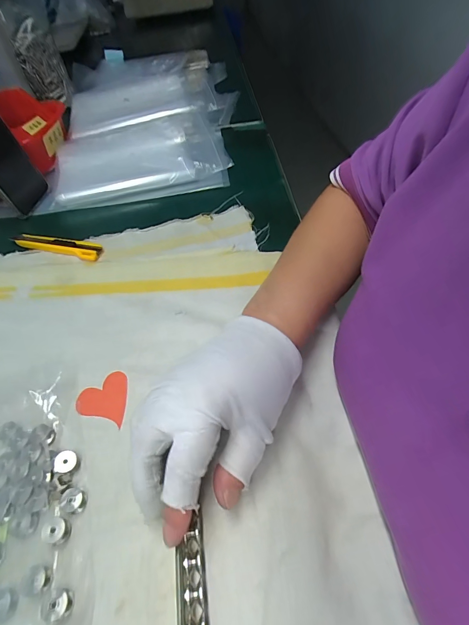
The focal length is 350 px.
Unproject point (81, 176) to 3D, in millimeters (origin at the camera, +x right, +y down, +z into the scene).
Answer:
(-219, -196, 497)

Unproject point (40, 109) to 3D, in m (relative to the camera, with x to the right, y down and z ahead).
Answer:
(-0.325, -0.341, 0.582)

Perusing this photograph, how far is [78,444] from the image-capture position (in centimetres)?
26.1

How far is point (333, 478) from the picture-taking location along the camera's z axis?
9.01 inches

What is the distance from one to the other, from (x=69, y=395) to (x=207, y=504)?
14.5cm

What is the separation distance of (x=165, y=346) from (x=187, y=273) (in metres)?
0.093

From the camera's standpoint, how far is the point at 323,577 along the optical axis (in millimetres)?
198

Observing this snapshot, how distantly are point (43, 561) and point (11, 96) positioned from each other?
64.5 centimetres

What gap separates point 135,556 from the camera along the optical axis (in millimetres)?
213

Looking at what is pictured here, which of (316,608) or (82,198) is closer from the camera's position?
(316,608)

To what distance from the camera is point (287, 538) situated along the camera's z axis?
211 mm

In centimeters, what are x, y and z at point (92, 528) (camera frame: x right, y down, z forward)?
(-9.2, 14.1, 22.6)

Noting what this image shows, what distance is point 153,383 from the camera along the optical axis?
11.23 inches

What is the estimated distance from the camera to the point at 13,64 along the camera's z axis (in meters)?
0.654

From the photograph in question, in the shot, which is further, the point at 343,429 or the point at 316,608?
the point at 343,429

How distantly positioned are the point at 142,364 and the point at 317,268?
0.168 m

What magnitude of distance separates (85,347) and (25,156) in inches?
13.03

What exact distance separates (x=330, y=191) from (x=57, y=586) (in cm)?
36.4

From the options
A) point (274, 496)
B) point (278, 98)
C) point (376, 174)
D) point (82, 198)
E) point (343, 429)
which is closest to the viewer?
point (274, 496)

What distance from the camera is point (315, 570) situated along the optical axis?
200 millimetres

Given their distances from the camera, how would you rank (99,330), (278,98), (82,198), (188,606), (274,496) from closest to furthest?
(188,606) < (274,496) < (99,330) < (82,198) < (278,98)

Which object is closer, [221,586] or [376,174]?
[221,586]

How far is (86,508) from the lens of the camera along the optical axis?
0.234 metres
